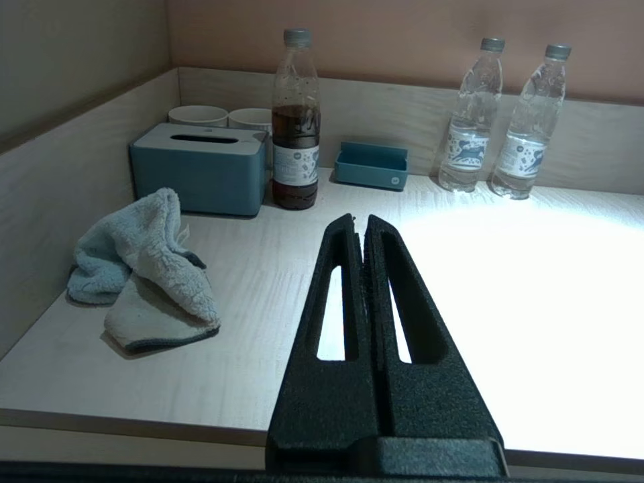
The camera is separated from the point at column 187, row 283 by 382 millimetres.
The Euclidean distance from the point at column 187, row 283 to the point at column 264, row 342 measures 86 millimetres.
In the depth comparison of the point at column 547, row 154 and the point at column 145, row 55, the closer one is the point at column 145, row 55.
